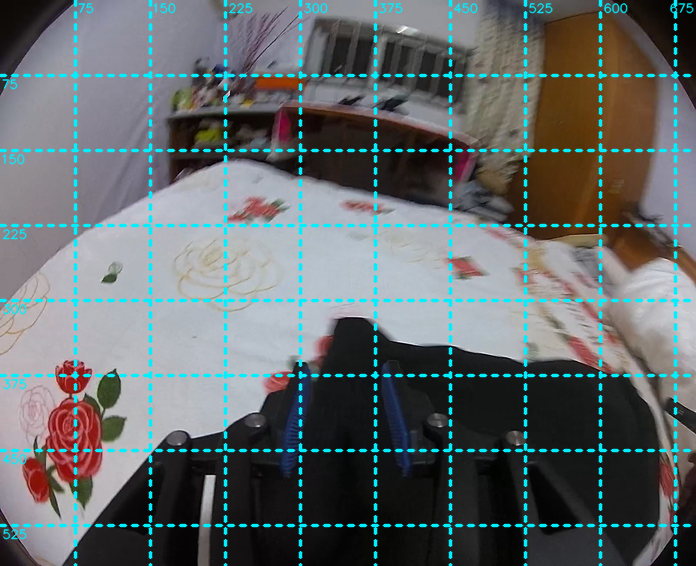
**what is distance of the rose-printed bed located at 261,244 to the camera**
around 46.9 centimeters

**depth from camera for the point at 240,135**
around 122.1 centimeters

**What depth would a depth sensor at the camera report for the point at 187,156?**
around 116.5 centimeters

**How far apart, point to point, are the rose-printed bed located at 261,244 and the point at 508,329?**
around 47.4 centimeters

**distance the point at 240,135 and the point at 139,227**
around 116.8 centimeters

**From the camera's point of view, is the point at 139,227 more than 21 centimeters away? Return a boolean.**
true

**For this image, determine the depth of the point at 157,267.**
around 34.2 centimeters

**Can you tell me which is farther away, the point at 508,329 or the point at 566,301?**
the point at 566,301

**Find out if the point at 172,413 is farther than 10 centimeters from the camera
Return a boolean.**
true

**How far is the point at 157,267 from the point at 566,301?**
around 95.3 centimeters

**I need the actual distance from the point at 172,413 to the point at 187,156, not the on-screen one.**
around 151.0 centimeters

